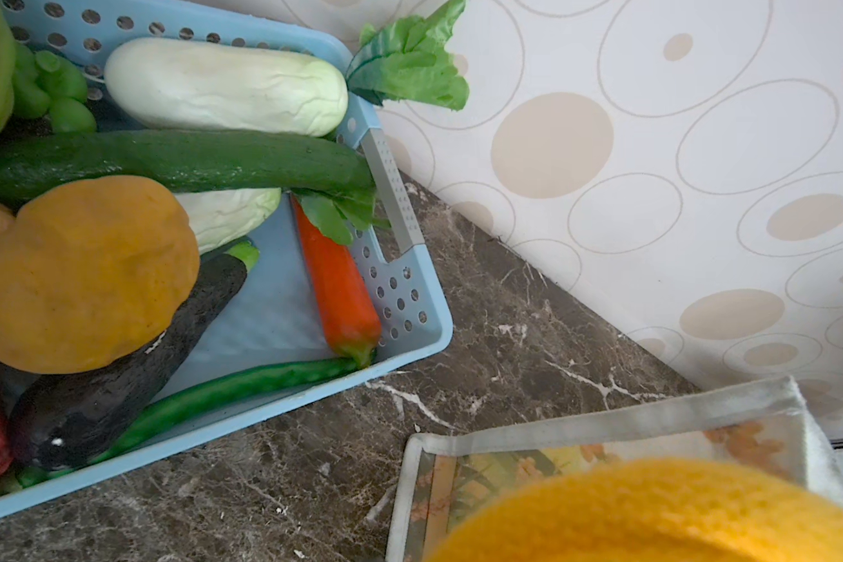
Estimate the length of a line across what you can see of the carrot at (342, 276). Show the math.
Real size ≈ 3.3 cm
Edge pixels: (312, 285), (359, 272)
Apparent size = √((359 - 312)² + (285 - 272)²) = 49 px
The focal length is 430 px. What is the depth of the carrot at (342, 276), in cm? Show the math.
Depth = focal length · real size / apparent size = 430 · 3.3 / 49 = 29.0 cm
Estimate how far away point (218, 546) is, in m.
0.244
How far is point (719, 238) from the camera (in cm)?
44.2
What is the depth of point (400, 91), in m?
0.288
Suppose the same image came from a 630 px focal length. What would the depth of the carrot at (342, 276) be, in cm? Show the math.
Depth = focal length · real size / apparent size = 630 · 3.3 / 49 = 42.4 cm
